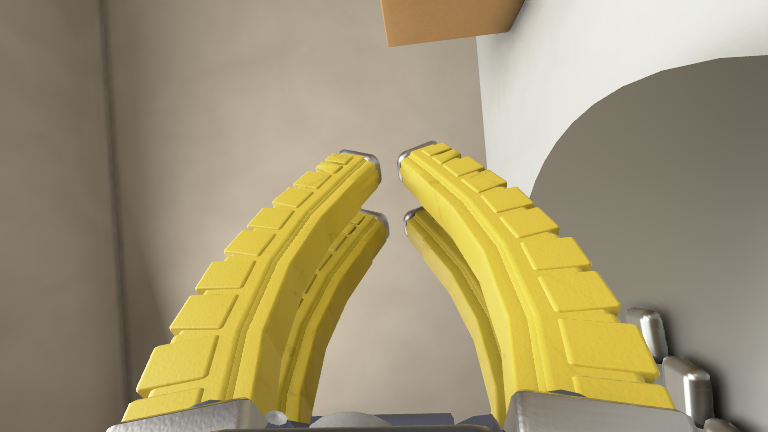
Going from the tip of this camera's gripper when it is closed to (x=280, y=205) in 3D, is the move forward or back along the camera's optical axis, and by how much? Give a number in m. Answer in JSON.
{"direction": "back", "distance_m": 0.037}

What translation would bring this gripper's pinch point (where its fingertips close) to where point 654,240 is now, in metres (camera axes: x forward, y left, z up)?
(0.019, -0.131, -0.021)

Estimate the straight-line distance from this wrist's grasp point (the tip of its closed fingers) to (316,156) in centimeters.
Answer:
144.9

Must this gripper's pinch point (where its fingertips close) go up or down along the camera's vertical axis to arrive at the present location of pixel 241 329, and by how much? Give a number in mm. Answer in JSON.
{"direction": "down", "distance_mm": 34}

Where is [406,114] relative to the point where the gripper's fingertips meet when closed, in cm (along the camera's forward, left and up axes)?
(135.2, -9.8, 45.0)

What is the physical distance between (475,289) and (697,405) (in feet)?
0.379

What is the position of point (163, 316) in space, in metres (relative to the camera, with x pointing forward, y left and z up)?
(1.597, 1.063, -0.484)

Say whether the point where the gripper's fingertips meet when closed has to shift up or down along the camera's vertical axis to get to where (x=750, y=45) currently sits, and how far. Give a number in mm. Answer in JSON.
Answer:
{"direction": "up", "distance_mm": 78}

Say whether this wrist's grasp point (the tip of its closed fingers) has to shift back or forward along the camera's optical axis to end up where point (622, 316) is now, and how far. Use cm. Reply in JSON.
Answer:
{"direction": "forward", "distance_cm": 5.0}

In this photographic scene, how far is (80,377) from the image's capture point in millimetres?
1396

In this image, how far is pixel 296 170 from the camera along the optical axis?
1543 mm

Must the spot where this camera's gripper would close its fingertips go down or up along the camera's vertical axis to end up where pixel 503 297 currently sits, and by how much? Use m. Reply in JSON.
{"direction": "down", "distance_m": 0.027}

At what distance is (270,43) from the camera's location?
156.1 cm

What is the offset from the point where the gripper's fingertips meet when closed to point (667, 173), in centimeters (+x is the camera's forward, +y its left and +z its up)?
(0.7, -12.7, 1.1)

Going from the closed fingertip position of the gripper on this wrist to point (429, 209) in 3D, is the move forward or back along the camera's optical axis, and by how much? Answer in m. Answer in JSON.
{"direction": "back", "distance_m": 0.029}

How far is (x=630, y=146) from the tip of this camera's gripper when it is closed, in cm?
13.5

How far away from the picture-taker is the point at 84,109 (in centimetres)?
150.7

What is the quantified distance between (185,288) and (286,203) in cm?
177.6

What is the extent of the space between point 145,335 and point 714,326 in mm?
2027

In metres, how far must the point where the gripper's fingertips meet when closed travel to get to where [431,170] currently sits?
0.033
